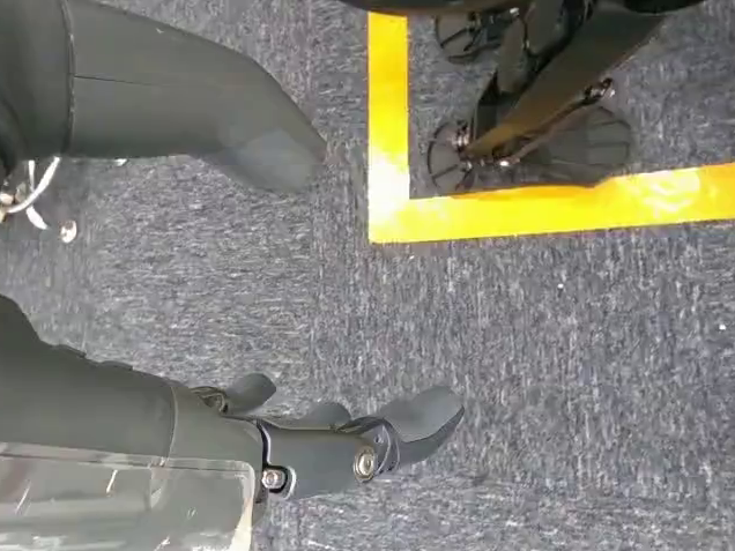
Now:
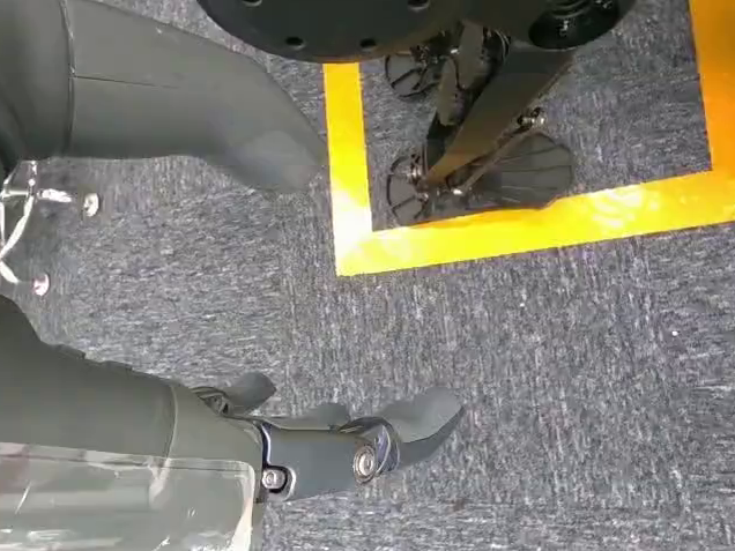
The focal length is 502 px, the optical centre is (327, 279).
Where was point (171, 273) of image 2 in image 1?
[199, 228]
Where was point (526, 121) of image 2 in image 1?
[594, 93]
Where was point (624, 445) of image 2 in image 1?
[655, 436]
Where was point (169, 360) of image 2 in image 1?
[193, 316]
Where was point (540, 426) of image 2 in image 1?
[568, 410]
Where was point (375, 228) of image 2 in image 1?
[412, 195]
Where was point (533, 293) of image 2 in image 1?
[574, 275]
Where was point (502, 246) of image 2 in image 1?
[545, 223]
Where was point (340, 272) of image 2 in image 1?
[372, 238]
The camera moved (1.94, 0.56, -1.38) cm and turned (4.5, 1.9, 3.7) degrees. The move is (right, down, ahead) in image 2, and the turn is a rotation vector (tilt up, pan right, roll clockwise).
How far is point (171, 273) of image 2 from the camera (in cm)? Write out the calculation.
In image 1: (199, 228)
Lens distortion: small
Without the rotation = (199, 228) rotated by (-4.5, -1.9, -3.7) degrees = (180, 276)
Parallax in x = 180 − 171 = 9 px, too small to triangulate
Depth by eye ≈ 86.8 cm
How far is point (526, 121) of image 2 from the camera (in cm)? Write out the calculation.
In image 1: (594, 93)
Lens distortion: small
Without the rotation = (594, 93) rotated by (-4.5, -1.9, -3.7) degrees = (556, 124)
Parallax in x = 556 − 526 = 30 px
Pixels from centre = 556 − 327 = 229 px
Depth = (focal length × move right − pixels from centre × move ahead) ÷ parallax = (502 × 1.94 − 229 × (-1.38)) ÷ 30 = (973.88 − (-316.02)) ÷ 30 = 1289.9 ÷ 30 = 43.0 cm
